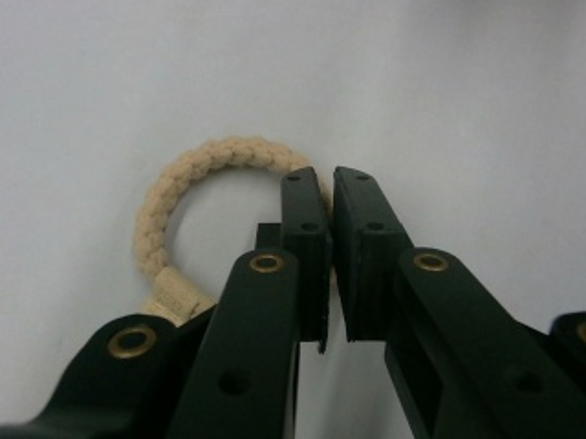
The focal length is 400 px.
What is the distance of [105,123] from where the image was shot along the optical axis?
0.134 metres

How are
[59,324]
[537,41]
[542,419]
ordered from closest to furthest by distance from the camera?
[542,419], [59,324], [537,41]

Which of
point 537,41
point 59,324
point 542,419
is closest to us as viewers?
point 542,419

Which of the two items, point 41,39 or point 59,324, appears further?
point 41,39

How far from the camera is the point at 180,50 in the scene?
141mm

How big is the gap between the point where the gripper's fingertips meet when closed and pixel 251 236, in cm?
2.4

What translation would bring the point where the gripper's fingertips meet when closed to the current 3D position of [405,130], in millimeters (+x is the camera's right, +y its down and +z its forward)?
(25, -30, 15)

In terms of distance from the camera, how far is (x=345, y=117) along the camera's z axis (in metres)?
0.129

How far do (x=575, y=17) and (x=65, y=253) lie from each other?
18.7 centimetres

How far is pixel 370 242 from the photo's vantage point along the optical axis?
0.078 meters

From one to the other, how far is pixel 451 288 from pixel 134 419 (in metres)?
0.051

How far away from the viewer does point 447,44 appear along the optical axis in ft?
0.446

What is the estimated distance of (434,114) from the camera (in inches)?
5.04

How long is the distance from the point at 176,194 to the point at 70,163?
0.130 ft

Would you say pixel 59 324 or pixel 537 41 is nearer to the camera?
pixel 59 324

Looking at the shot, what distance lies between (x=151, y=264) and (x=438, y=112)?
0.329 ft

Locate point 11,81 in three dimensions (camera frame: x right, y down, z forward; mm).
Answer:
(-100, -49, 141)

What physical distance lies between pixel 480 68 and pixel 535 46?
2.2 centimetres

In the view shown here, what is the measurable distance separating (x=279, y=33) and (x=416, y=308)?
114 mm

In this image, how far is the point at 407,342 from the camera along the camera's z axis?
0.244 ft

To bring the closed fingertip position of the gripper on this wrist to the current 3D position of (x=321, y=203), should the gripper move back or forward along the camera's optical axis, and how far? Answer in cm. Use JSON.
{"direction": "back", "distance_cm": 1.8}

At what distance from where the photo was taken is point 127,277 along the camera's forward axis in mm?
117

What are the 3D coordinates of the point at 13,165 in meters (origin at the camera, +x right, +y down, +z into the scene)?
(-0.092, -0.018, 0.131)

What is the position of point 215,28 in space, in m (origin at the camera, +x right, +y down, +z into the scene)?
(-0.028, -0.069, 0.144)

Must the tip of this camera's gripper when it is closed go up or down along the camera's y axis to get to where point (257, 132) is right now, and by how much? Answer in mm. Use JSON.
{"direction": "up", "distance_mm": 30}

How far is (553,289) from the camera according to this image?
0.109 metres

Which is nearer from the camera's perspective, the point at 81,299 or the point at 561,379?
the point at 561,379
